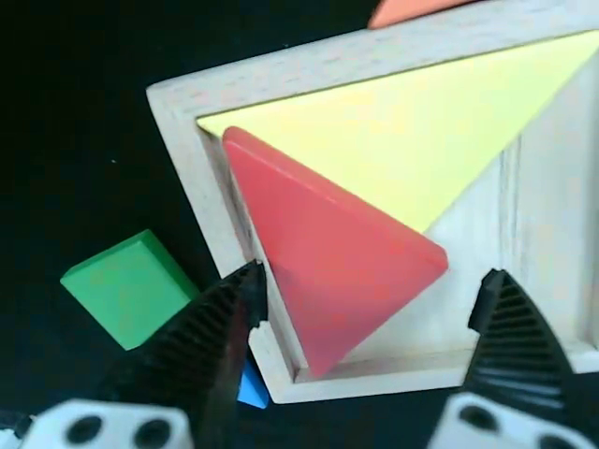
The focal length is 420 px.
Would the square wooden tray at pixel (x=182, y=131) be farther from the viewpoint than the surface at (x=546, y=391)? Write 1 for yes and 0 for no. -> 1
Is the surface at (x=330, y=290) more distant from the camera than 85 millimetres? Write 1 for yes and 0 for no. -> 1
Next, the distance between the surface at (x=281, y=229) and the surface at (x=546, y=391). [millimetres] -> 73
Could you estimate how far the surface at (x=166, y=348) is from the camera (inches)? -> 3.7
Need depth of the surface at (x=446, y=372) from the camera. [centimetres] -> 15.2
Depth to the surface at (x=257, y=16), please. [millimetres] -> 104
